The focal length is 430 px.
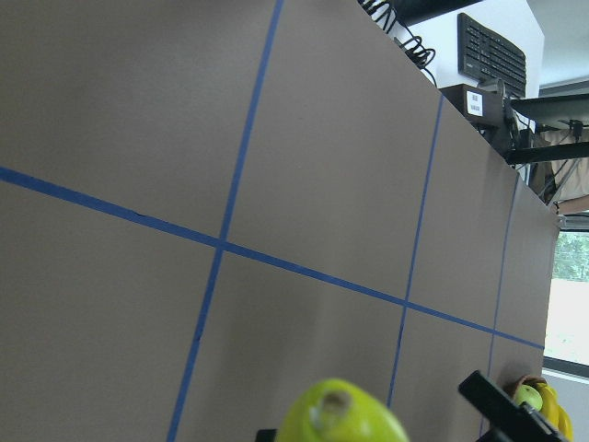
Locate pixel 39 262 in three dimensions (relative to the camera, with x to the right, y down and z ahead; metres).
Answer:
(-0.209, 0.033, 0.349)

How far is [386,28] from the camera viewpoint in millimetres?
842

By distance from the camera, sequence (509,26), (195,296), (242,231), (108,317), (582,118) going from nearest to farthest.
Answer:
(108,317) < (195,296) < (242,231) < (582,118) < (509,26)

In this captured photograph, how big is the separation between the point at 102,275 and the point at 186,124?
0.555 ft

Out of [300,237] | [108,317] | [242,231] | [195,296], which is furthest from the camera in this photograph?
[300,237]

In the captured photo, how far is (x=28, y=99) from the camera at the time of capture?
0.341 metres

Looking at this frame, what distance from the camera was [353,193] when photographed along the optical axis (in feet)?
2.061

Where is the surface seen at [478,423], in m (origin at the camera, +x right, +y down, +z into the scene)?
(0.408, 0.445, 0.946)

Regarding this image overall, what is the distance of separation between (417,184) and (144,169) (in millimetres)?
495

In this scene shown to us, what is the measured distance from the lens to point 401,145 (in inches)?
28.00

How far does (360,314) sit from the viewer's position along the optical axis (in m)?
0.646

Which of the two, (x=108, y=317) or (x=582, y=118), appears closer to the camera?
(x=108, y=317)

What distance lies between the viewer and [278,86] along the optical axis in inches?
20.53

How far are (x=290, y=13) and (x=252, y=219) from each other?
10.36 inches

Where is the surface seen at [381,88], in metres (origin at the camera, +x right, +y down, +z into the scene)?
(0.136, -0.209, 0.668)

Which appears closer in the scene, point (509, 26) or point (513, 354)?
point (513, 354)

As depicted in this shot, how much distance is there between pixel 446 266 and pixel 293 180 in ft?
1.433

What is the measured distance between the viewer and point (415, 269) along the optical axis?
75.0 centimetres

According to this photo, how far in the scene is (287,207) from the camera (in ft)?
1.763

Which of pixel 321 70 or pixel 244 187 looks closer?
pixel 244 187

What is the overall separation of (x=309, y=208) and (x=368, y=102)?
0.204 meters

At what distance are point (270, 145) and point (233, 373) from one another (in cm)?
26.8

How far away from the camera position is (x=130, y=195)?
1.311 feet
